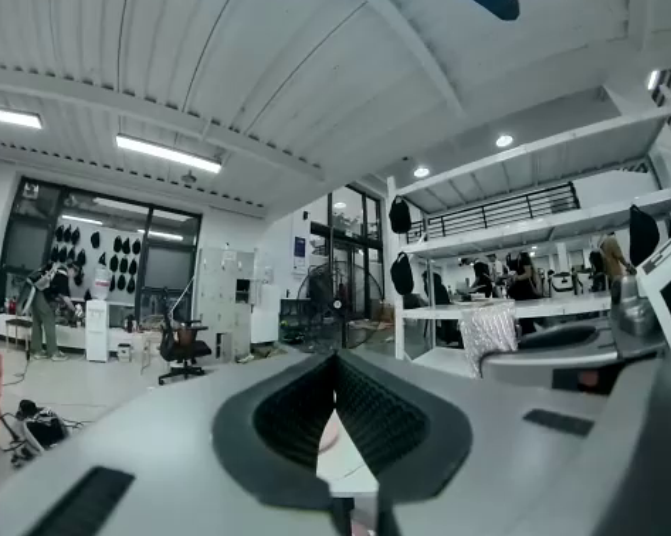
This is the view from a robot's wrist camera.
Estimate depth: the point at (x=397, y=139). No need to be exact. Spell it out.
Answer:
Two hundred three centimetres
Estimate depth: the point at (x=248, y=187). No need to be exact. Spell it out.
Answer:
Three hundred nineteen centimetres
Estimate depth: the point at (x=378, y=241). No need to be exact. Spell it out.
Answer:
Six hundred twenty-five centimetres
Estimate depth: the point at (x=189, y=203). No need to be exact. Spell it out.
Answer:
Three hundred five centimetres
